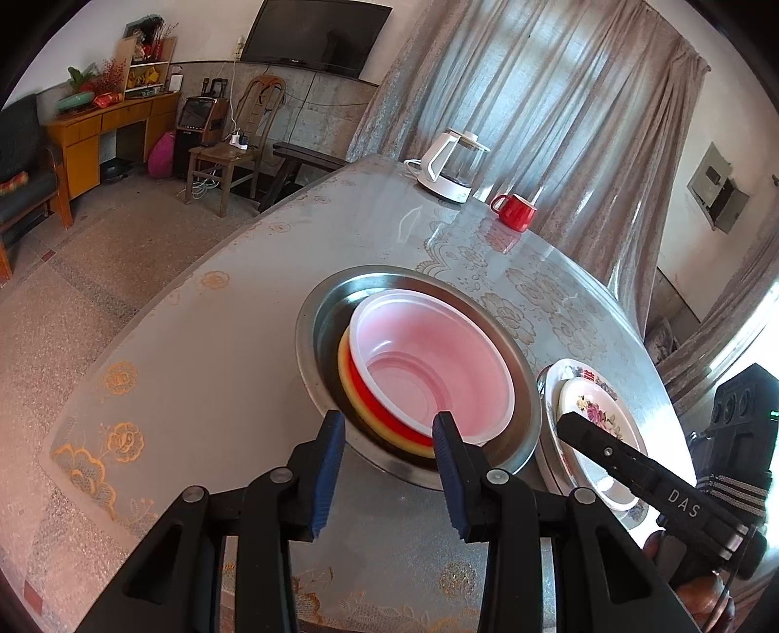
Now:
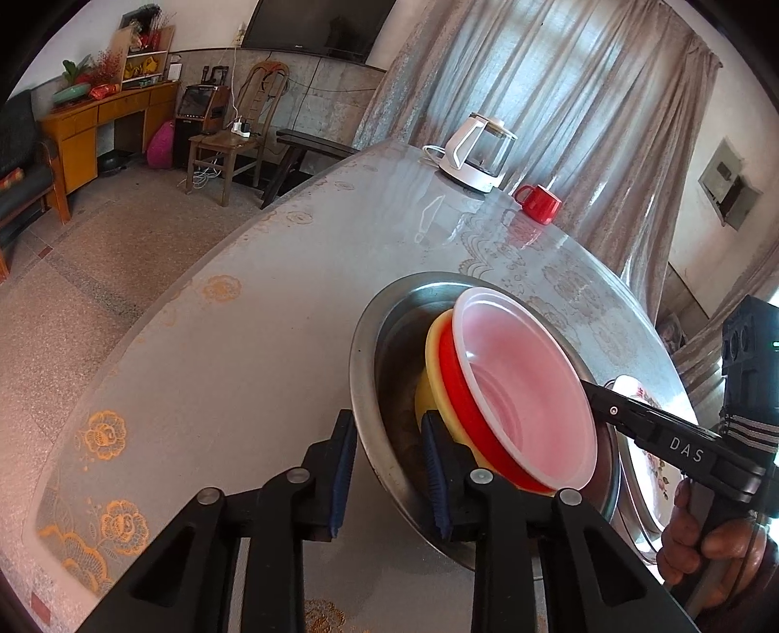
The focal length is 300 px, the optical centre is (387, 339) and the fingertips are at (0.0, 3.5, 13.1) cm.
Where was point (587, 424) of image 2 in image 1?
[508, 395]
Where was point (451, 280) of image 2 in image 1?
[382, 272]
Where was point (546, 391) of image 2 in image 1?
[473, 372]
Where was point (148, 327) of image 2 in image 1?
[155, 308]
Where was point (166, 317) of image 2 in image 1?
[171, 299]
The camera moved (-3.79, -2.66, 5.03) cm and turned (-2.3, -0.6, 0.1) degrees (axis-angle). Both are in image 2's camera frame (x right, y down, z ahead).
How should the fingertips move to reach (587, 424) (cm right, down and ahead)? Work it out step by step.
Same point in image 1: (508, 395)
Lens distortion: too large to triangulate
Depth by eye ≈ 13.7 cm
Right of the camera ≈ 11.4 cm
Down from the camera ≈ 4.8 cm
Offset = (right, down, depth) - fingertips = (11.4, 4.8, 13.7) - (0.0, 3.5, 13.1) = (11.4, 1.3, 0.6) cm
Would the fingertips close on that exact spot? no
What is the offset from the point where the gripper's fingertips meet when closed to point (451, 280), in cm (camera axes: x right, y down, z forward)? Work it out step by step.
Same point in image 1: (382, 272)
Lens distortion: small
Corrected for the turn = (382, 272) rotated by (2.3, 0.6, -0.1) degrees = (385, 259)
Parallax in x = 385 - 451 = -66 px
Pixels from centre = 385 - 387 = -2 px
Depth = (focal length * move right - pixels from centre * move ahead) / parallax = (300 * (-3.79) - (-2) * 5.03) / (-66) = (-1137 - (-10.06)) / (-66) = -1126.94 / (-66) = 17.1 cm
Right of the camera ≈ 3.8 cm
Down from the camera ≈ -3.5 cm
Offset = (right, down, depth) - fingertips = (3.8, -3.5, 17.1) - (0.0, 3.5, 13.1) = (3.8, -7.0, 4.0) cm
Would the fingertips close on that exact spot? no
